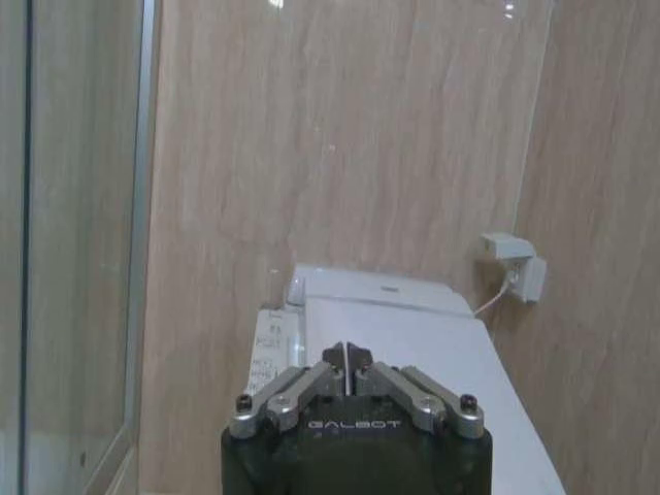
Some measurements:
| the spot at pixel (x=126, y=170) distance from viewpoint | 81.8 centimeters |
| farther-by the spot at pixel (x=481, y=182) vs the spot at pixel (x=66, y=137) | 46.7 centimeters |
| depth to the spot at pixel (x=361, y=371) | 16.5 centimeters |
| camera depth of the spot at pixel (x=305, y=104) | 90.2 centimeters |
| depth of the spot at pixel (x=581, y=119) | 86.1 centimeters |
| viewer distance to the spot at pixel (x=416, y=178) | 98.0 centimeters |
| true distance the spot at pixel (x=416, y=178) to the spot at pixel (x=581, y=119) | 42.4 centimeters |
